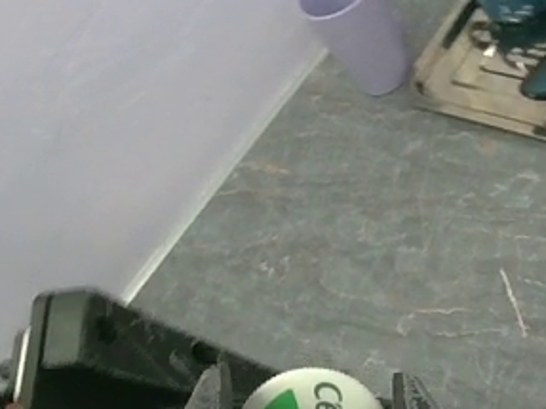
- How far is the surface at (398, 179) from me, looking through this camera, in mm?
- about 734 millimeters
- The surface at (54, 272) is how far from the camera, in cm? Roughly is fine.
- about 83 centimeters
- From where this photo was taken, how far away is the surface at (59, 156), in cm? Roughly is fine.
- about 80 centimeters
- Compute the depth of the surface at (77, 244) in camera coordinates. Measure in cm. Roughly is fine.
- about 84 centimeters
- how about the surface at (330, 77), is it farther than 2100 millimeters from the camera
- no
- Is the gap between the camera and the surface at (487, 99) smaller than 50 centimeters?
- no
